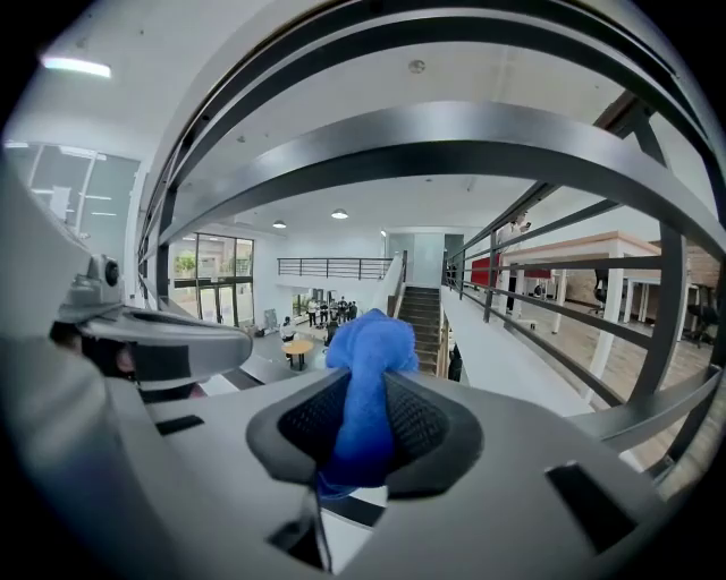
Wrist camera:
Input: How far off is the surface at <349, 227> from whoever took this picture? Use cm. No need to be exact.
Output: 711 cm
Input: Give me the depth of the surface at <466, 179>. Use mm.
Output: 4404 mm
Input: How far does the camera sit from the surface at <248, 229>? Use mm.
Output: 6357 mm
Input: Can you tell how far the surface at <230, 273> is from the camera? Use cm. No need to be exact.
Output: 640 cm
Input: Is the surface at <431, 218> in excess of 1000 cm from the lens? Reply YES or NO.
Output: NO
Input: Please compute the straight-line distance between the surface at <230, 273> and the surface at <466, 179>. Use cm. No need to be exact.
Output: 967 cm
